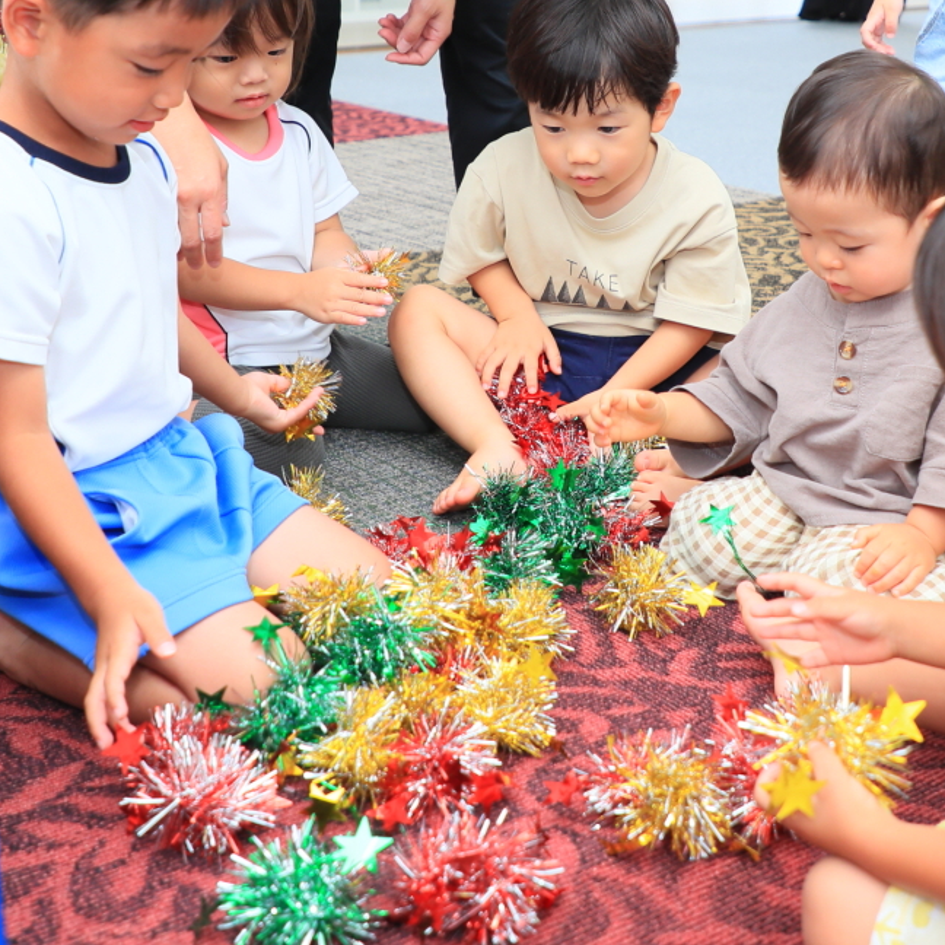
- the camera and the boy in beige t-shirt at <573, 231> less than 1 m apart? Write 1 for yes and 0 for no.
- 0
- which is nearer, the boy in brown shirt at <839, 374> or the gold tinsel ball at <661, 794>
- the gold tinsel ball
- In this image, which is closer: the child sitting on floor at <99, 299> or the point at <581, 194>?
- the child sitting on floor at <99, 299>
- Tell me the distance between the child sitting on floor at <99, 299> and the boy in brown shirt at <839, 374>.
- around 0.55 m
- How far apart, point to point, are the boy in beige t-shirt at <573, 231> and the gold tinsel ball at <661, 794>?
- around 0.70 m
- How far back from the lens is the point at <871, 166>?
- around 1.44 m
- Report the depth value at the point at <8, 667>.
- around 1.36 m
